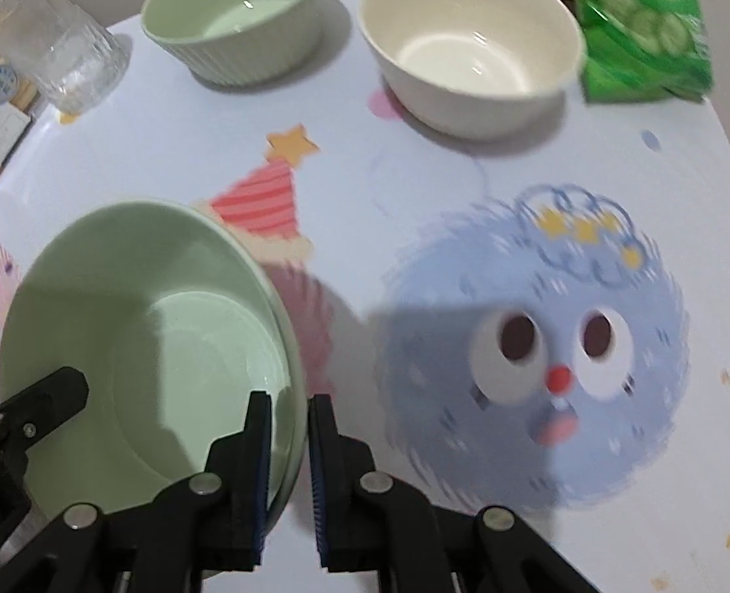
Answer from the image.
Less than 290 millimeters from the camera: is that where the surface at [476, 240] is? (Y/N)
Y
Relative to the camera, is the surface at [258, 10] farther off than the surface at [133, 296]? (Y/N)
Y
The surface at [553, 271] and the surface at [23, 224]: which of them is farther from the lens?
surface at [23, 224]
